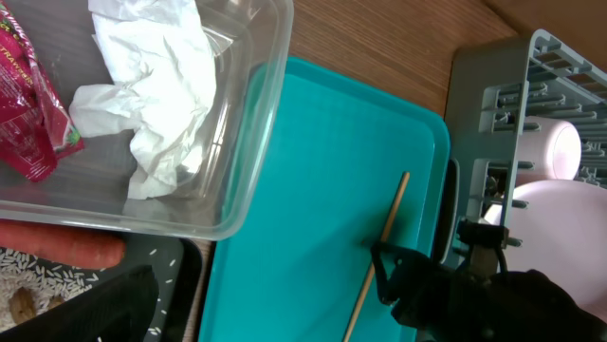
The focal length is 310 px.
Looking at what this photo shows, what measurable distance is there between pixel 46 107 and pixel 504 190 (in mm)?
462

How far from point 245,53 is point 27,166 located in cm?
19.7

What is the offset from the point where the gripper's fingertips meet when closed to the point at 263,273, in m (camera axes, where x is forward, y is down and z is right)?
(0.237, 0.075, -0.043)

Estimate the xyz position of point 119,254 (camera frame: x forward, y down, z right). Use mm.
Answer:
(243, 65, -147)

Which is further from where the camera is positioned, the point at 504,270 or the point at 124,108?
the point at 504,270

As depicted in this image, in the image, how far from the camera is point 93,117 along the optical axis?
0.237 metres

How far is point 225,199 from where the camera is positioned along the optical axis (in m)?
0.294

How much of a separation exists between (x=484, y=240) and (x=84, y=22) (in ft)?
1.319

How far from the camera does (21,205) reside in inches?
6.32

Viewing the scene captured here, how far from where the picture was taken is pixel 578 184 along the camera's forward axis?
0.399m

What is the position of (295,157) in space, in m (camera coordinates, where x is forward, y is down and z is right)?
(0.342, -0.017, -0.010)

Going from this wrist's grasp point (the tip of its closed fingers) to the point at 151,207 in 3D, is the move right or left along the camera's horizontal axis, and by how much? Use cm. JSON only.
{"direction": "left", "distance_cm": 12.2}

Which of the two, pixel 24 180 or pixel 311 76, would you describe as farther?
pixel 311 76

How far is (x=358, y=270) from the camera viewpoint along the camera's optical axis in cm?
39.3

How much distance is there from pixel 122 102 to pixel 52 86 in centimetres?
4.5

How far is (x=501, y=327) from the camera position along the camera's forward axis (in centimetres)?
7.2

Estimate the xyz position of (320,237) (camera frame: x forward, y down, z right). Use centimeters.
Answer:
(36.4, 7.6, 1.9)

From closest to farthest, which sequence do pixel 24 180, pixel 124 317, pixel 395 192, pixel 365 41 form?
pixel 124 317, pixel 24 180, pixel 365 41, pixel 395 192

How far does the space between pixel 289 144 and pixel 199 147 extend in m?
0.096

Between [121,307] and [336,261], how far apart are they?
1.052 feet

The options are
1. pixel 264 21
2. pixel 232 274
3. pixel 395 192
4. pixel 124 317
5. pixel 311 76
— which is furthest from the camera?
pixel 395 192

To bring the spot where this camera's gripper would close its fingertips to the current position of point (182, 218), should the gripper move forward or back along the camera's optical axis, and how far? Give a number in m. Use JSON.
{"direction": "forward", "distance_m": 0.162}

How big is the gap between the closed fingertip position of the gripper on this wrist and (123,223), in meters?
0.133

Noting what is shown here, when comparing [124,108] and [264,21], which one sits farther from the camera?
[264,21]

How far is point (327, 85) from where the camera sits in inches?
13.87

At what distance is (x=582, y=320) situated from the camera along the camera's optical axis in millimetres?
186

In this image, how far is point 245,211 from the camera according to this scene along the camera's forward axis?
211mm
